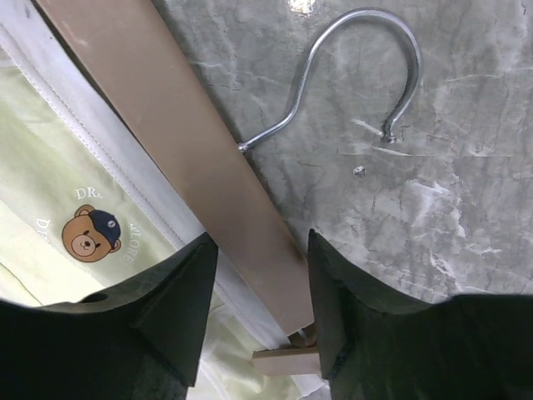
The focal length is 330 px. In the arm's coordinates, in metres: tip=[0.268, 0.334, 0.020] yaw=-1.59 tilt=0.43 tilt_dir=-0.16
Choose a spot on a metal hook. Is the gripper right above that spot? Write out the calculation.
Metal hook: at (371, 14)
Going straight down, the gripper lands at: (261, 238)
Gap right in the image ≈ 0.041 m
Gap up in the image ≈ 0.090 m
Image right, in the arm's axes = (cos(yaw), sin(yaw)) = (cos(-1.59), sin(-1.59)) = (-0.019, -1.000)
Image up, in the arm's axes = (-sin(yaw), cos(yaw)) = (1.000, -0.019)
Move = gap right × image right + gap up × image up = 0.041 × (-0.019, -1.000) + 0.090 × (1.000, -0.019) = (0.089, -0.043) m
New position = tip + move = (0.268, 0.334) + (0.089, -0.043) = (0.357, 0.291) m
Length of the move = √(0.089² + (-0.043)²) = 0.099 m
Lined up (within 0.02 m)? 0.099 ≥ 0.02, so no
